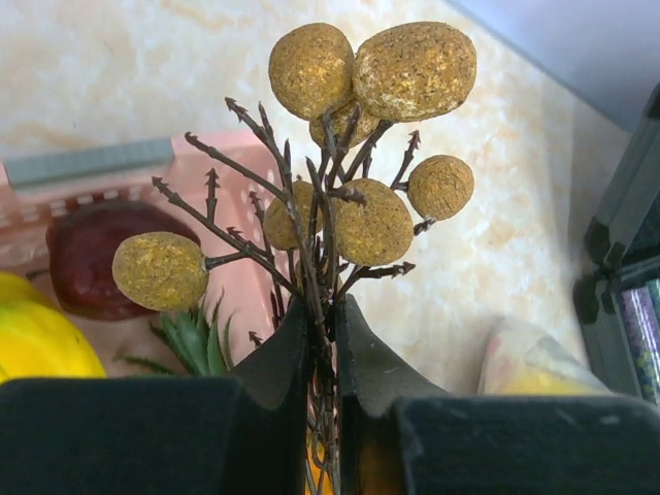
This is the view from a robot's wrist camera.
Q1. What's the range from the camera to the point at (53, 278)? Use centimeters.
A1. 23.1cm, roughly.

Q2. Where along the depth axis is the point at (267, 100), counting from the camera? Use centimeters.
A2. Roughly 37.9cm.

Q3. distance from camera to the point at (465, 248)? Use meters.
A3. It's about 0.463m away.

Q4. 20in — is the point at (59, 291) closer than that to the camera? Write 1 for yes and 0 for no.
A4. 1

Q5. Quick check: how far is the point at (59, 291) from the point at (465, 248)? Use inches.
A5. It's about 14.4in.

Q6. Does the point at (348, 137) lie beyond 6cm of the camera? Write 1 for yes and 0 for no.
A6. 1

